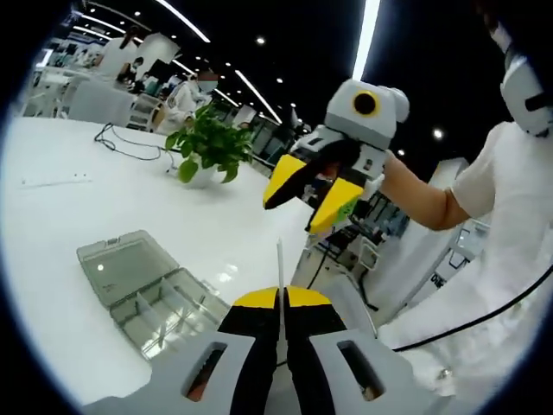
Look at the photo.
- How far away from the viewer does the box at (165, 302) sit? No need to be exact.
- About 0.22 meters.
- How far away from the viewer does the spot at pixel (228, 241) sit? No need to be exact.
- About 0.50 meters.
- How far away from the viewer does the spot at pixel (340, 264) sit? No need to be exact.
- About 2.81 meters.
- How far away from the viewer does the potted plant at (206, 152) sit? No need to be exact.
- About 0.59 meters.
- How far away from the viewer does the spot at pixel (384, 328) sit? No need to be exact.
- About 0.18 meters.
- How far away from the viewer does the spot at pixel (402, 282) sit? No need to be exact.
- About 1.71 meters.
